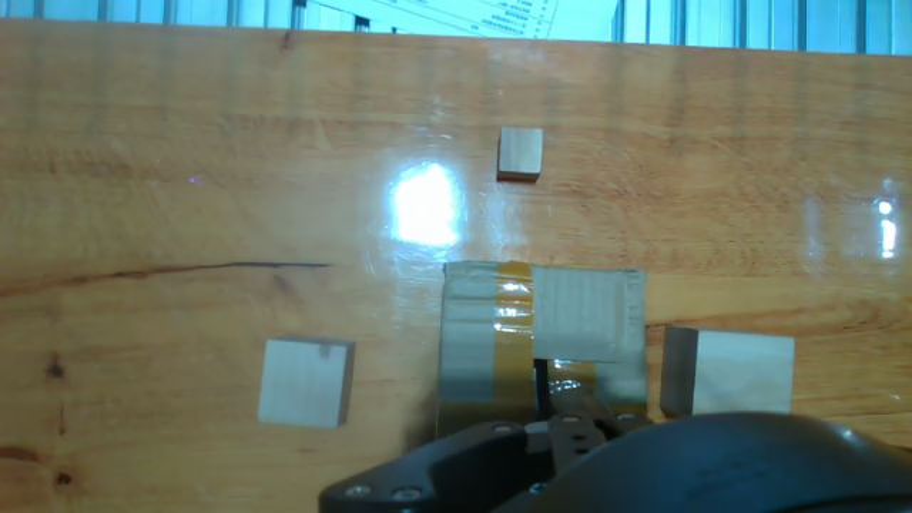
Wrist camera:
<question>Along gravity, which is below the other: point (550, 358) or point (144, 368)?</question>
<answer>point (144, 368)</answer>
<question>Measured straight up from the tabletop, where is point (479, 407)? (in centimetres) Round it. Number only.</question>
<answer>11</answer>
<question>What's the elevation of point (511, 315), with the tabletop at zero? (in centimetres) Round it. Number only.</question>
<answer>11</answer>
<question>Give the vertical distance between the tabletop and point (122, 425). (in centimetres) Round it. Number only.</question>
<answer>0</answer>
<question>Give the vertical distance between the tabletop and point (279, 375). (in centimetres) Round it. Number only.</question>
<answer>5</answer>
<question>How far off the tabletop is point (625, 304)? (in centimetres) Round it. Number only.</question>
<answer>11</answer>
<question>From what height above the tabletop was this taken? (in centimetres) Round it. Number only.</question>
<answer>45</answer>
